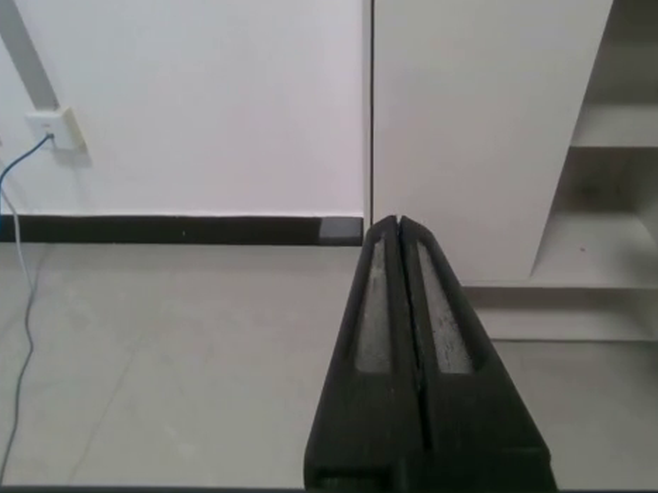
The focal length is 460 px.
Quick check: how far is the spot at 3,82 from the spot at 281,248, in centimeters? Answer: Roughly 48.7 cm
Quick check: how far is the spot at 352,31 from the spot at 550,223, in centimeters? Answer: Roughly 40.1 cm
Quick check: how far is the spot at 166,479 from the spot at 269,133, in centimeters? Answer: Roughly 50.1 cm
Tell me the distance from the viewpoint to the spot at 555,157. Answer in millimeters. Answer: Roughly 476 mm
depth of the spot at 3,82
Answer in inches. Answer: Roughly 28.1 in
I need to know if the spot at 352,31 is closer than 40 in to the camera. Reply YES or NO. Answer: YES
